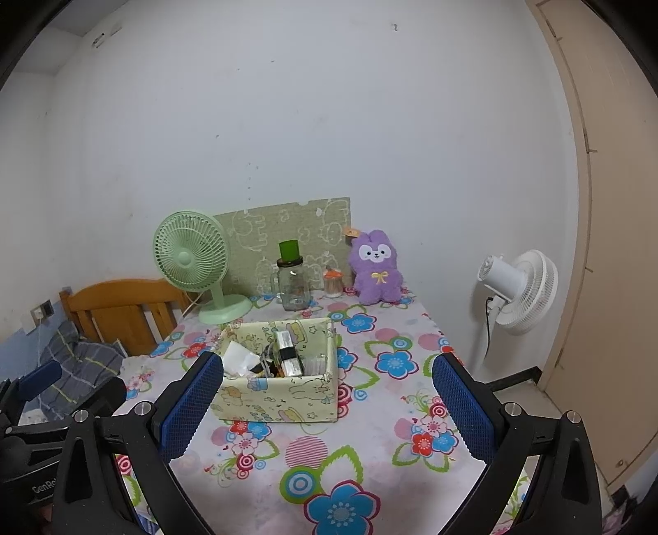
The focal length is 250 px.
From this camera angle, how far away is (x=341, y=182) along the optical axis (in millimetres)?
709

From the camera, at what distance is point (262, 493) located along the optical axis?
22.2cm

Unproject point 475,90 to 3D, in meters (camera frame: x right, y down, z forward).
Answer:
(0.512, -0.660, 0.572)

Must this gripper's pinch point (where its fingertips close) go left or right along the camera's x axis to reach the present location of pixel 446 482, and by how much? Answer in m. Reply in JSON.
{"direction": "right", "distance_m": 0.141}

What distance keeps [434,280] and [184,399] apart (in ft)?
2.801

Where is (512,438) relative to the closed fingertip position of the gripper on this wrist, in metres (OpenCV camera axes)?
(0.054, 0.010, -0.080)

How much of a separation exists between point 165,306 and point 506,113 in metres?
1.460

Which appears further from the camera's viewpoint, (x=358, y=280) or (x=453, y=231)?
(x=453, y=231)

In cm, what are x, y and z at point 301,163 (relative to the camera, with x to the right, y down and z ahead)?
(-7.5, -34.9, 68.5)

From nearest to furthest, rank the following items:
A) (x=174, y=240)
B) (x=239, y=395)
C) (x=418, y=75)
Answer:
(x=239, y=395) → (x=174, y=240) → (x=418, y=75)

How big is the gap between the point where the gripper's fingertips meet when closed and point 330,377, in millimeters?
188

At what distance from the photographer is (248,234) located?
29.88 inches

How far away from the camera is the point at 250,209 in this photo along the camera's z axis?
732mm

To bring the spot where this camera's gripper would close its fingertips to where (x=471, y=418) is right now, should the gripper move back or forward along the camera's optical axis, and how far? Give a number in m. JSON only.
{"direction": "back", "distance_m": 0.059}

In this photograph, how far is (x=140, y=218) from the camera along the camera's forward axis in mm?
713

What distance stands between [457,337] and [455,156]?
0.675 m

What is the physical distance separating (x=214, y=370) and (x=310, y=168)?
69.9 cm

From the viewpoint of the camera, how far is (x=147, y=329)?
0.854m

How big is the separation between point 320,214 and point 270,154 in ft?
0.790

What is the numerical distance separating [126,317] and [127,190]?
0.519 m

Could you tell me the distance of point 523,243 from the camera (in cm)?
76.8

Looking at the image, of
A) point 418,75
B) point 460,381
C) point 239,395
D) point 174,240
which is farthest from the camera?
point 418,75

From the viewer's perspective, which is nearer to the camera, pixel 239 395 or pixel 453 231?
pixel 239 395

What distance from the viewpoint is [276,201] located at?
726 mm

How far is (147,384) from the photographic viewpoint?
412mm

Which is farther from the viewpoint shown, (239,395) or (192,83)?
(192,83)

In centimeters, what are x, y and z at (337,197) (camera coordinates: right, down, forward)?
(3.0, -25.1, 72.4)
